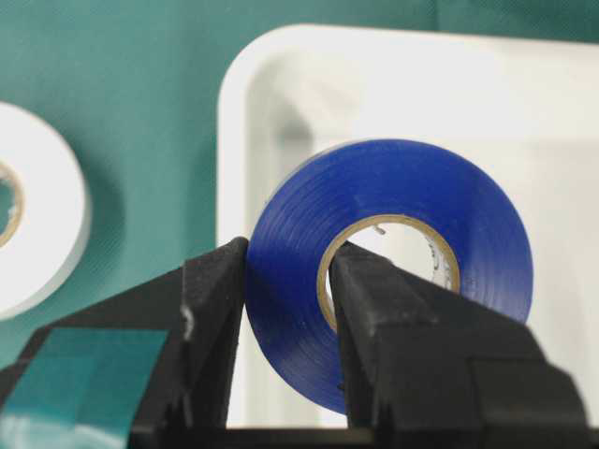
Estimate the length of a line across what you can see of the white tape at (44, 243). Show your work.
Real size ≈ 6.3 cm
Opposite edges: (45, 123), (45, 297)
Size in pixels = 297 − 123 = 174 px
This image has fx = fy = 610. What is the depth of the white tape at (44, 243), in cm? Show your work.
Depth = focal length × real size ÷ size in pixels = 610 × 6.3 ÷ 174 = 22.1 cm
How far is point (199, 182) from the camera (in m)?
0.243
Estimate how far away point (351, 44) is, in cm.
22.1
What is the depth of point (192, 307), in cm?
9.9
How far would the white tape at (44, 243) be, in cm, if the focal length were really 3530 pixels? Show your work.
Depth = focal length × real size ÷ size in pixels = 3530 × 6.3 ÷ 174 = 127.8 cm
